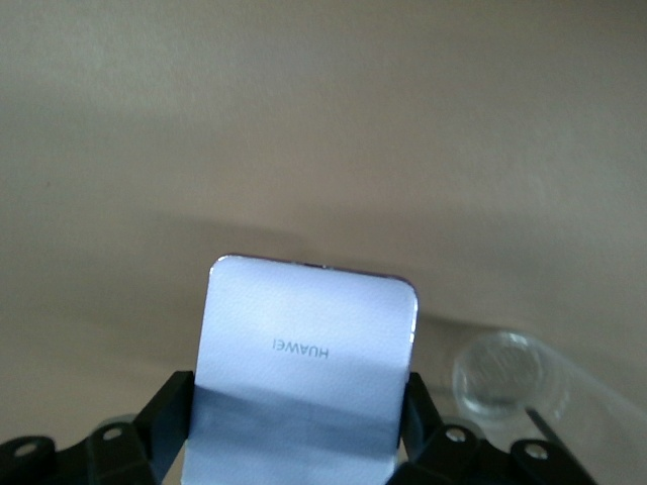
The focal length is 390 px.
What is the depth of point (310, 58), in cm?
19.1
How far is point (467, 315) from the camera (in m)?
0.223
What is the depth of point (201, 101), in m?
0.195
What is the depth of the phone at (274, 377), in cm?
13.8
